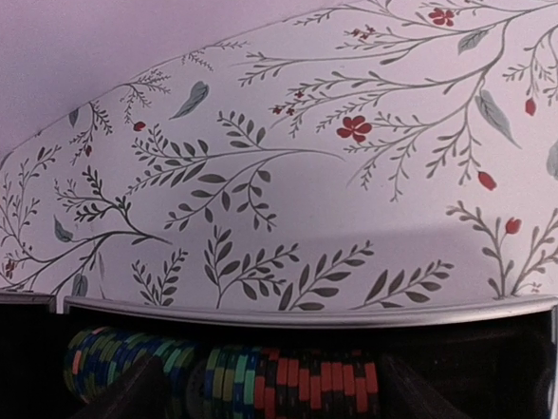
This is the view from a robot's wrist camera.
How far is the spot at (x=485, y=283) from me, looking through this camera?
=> 11.5 cm, roughly.
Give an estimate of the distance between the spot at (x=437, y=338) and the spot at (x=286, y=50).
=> I get 15.7 cm.
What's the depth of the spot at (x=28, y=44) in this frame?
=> It's roughly 13.6 cm from the lens.
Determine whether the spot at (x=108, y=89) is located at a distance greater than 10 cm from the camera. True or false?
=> true
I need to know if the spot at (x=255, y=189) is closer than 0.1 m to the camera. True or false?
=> false
